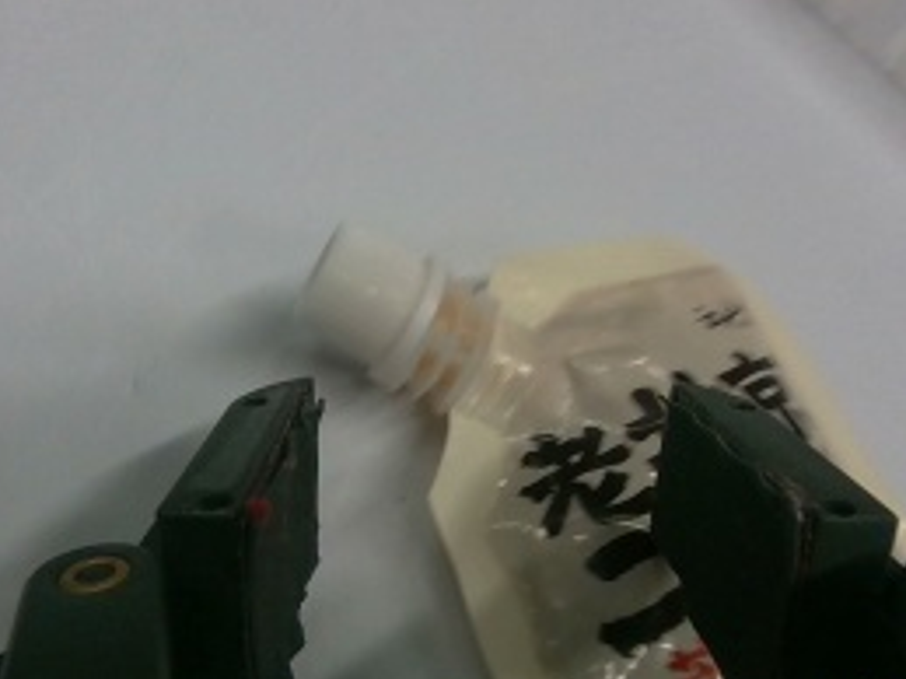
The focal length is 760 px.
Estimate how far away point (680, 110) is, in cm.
20.2
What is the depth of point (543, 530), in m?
0.109
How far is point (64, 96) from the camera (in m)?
0.138
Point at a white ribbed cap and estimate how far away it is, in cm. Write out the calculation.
Pixel: (376, 285)
Edge pixels: (314, 277), (426, 333)
Size in pixels = √((426 − 314)² + (333 − 277)²) = 125 px
Real size ≈ 1.9 cm
Depth = focal length × real size / size in pixels = 760 × 1.9 / 125 = 11.6 cm
